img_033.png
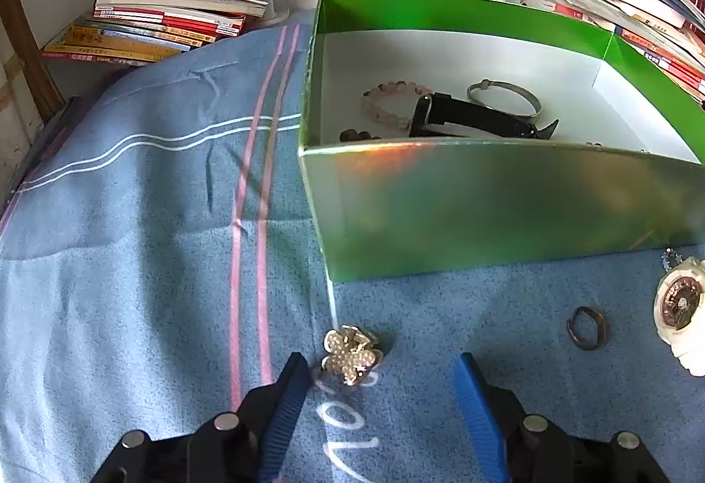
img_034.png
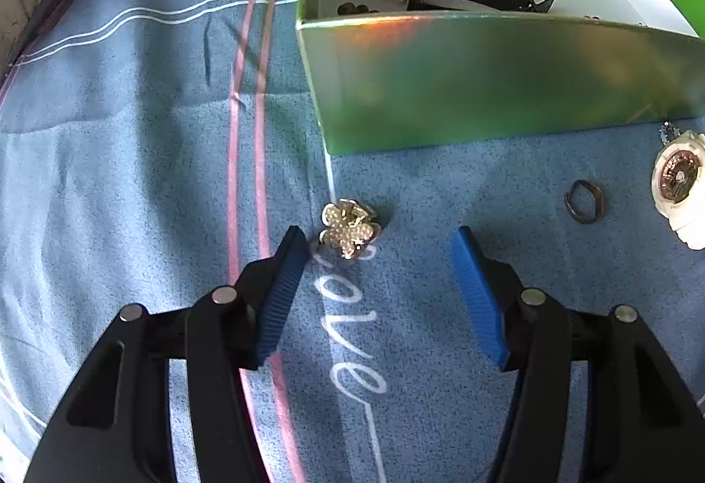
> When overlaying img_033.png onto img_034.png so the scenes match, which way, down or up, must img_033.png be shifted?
Up.
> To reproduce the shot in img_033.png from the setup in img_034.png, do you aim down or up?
Up.
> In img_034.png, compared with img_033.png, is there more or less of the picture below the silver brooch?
More.
